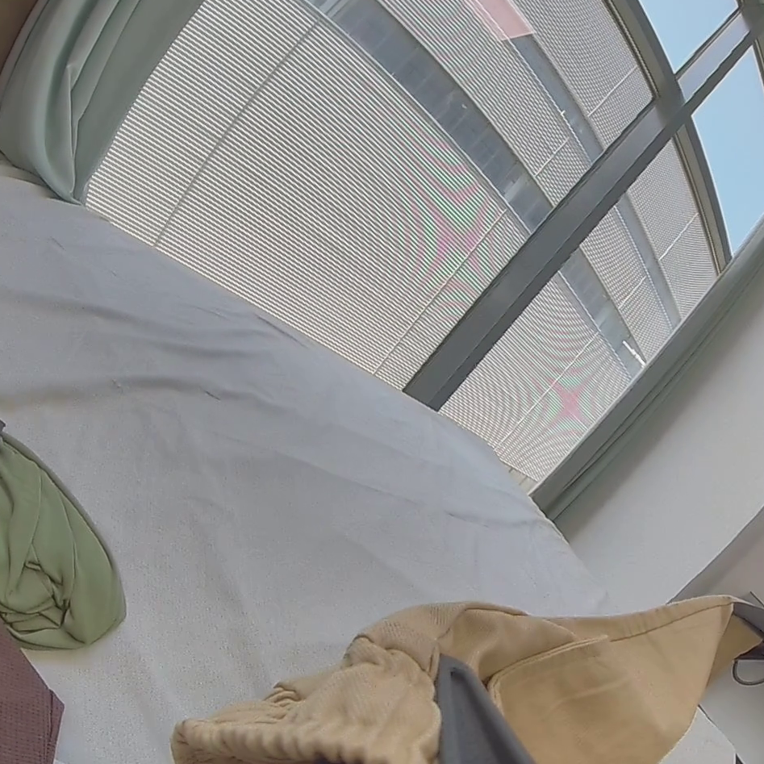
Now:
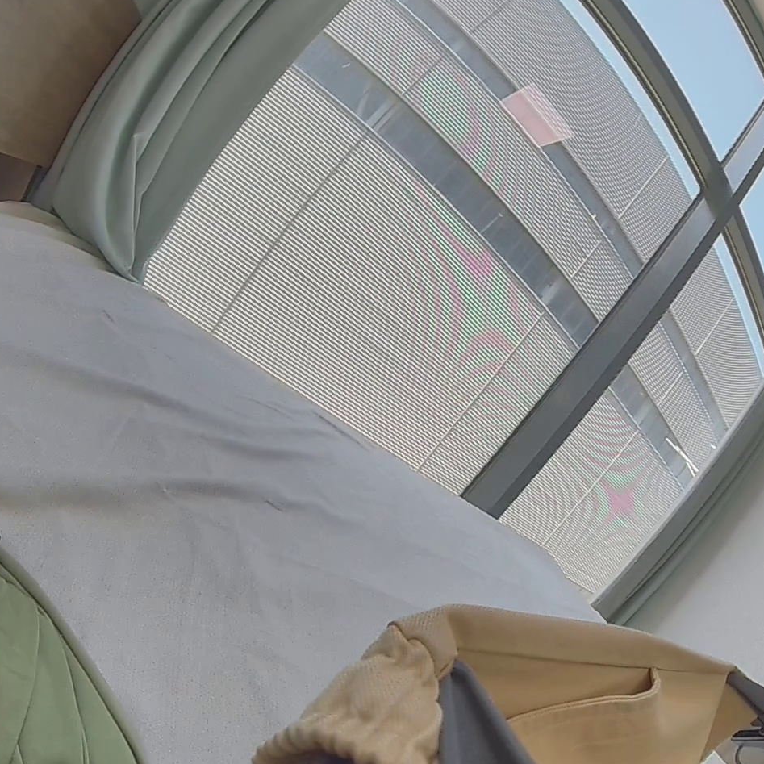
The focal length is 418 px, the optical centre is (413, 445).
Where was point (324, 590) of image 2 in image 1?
[253, 458]
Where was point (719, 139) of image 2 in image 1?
[674, 51]
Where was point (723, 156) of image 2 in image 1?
[678, 67]
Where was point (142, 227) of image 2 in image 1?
[81, 149]
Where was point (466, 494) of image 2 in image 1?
[409, 386]
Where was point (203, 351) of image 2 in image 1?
[146, 264]
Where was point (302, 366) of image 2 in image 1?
[243, 271]
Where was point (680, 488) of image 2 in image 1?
[626, 385]
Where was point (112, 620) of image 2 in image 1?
[88, 478]
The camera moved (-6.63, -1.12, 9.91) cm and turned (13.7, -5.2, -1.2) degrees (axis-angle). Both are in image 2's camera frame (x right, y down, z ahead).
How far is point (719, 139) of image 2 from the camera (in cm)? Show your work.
Match in image 1: (674, 51)
Lens distortion: too large to triangulate
Depth by eye ~ 130.4 cm
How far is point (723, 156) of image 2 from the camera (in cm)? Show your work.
Match in image 1: (678, 67)
Lens distortion: too large to triangulate
Depth by eye ~ 134.2 cm
